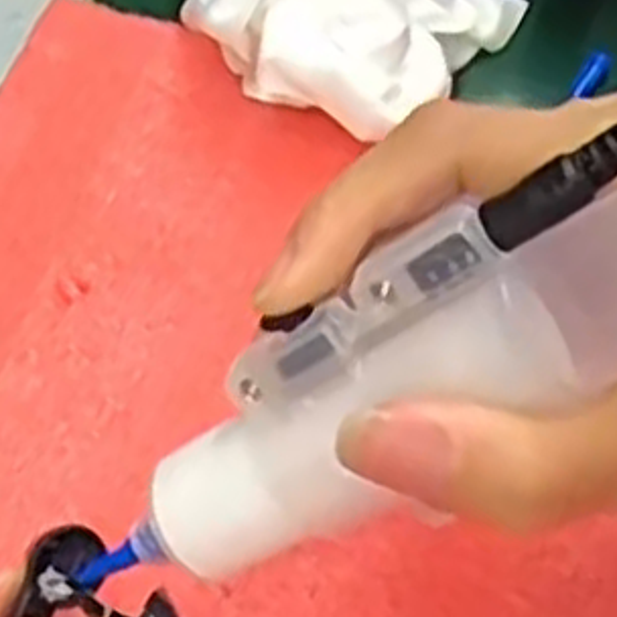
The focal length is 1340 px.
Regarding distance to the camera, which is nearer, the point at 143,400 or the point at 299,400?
the point at 299,400

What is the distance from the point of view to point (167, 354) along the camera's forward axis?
12.58 inches

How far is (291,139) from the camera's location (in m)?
0.355

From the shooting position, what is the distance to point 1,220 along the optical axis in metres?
0.337

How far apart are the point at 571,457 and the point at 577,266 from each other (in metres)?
0.029

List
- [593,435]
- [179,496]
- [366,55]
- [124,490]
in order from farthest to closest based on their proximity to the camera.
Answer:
[366,55] → [124,490] → [179,496] → [593,435]

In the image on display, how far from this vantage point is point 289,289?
0.702 ft

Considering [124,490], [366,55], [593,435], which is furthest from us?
[366,55]

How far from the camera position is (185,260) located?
0.334 m

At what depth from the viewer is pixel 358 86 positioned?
1.087 feet

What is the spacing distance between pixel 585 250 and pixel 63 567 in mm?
124

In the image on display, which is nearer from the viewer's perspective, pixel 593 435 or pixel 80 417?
pixel 593 435

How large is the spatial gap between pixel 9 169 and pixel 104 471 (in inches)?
3.56

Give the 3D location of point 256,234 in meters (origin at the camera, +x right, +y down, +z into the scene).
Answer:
(-0.013, -0.019, 0.340)

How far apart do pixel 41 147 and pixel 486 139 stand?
174 mm

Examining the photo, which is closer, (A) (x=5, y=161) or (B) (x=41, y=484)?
(B) (x=41, y=484)

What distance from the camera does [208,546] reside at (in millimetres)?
237

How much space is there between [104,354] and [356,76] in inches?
3.63

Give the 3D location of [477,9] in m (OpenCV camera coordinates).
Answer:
(0.049, -0.086, 0.380)

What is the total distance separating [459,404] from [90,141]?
0.591 ft

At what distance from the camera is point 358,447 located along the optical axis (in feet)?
0.661

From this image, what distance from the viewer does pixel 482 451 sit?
0.200m

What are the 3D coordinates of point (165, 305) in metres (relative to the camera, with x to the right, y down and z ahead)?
(-0.035, -0.001, 0.327)
